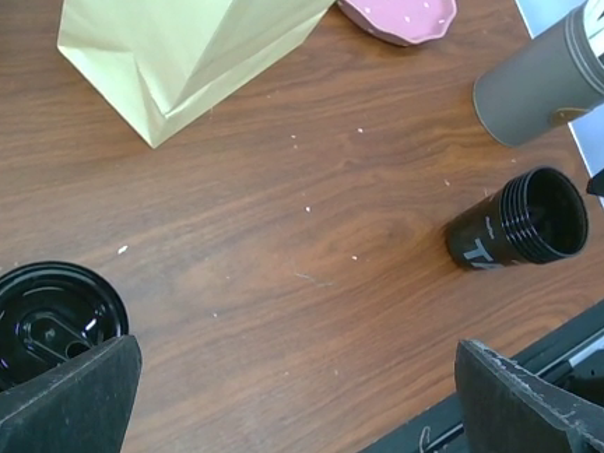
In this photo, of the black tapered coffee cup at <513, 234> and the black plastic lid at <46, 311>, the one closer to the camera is the black plastic lid.
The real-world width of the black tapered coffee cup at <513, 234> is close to 7.8 centimetres.
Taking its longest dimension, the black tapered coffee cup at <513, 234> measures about 13.7 centimetres.
